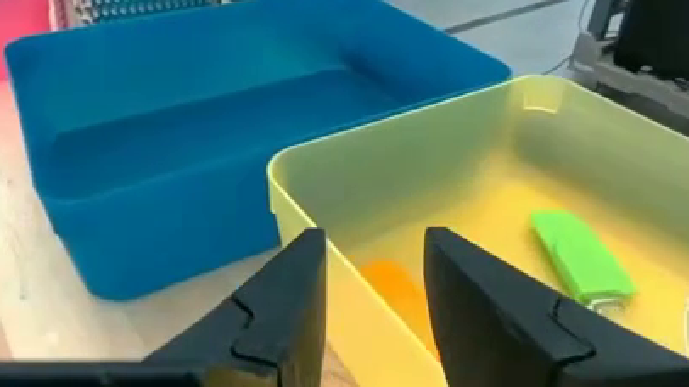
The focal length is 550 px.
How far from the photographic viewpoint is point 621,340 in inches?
2.55

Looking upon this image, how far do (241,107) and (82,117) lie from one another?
108 mm

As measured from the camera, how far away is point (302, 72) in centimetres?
43.4

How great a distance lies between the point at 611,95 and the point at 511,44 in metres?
0.561

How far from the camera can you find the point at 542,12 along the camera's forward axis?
3.011 meters

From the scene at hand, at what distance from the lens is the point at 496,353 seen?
2.95 inches

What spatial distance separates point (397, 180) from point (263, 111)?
0.484ft

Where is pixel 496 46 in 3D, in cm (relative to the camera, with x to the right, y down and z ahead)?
(72.3, -70.4, 261.1)

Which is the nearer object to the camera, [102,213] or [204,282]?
[102,213]

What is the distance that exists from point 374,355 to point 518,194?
166 mm

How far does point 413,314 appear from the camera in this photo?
0.830 ft

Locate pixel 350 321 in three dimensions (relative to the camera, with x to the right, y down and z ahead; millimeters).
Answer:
(2, 48, 211)

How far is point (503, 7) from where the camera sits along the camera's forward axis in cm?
303.5

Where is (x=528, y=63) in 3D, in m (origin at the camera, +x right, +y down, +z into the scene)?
(0.826, -0.587, 2.469)

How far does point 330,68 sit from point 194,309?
253mm

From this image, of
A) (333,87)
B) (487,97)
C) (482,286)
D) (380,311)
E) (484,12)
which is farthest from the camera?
(484,12)

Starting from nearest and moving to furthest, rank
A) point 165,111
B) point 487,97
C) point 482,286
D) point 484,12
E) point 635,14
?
1. point 482,286
2. point 487,97
3. point 165,111
4. point 635,14
5. point 484,12

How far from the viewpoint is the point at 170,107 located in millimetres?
388

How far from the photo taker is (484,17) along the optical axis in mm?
2907

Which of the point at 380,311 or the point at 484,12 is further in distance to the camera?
the point at 484,12

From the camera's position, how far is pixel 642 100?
219.1 cm

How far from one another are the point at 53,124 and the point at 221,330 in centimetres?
33.8

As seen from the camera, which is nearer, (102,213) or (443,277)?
(443,277)
